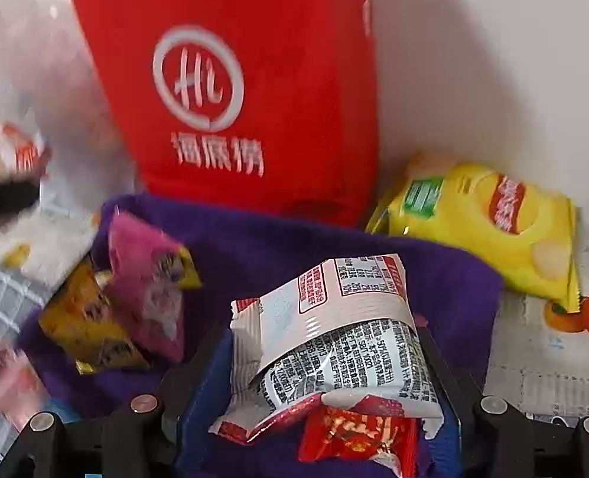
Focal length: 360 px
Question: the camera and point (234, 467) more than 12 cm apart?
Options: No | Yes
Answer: Yes

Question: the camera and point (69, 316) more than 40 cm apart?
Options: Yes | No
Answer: No

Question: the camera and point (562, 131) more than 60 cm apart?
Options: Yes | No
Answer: No

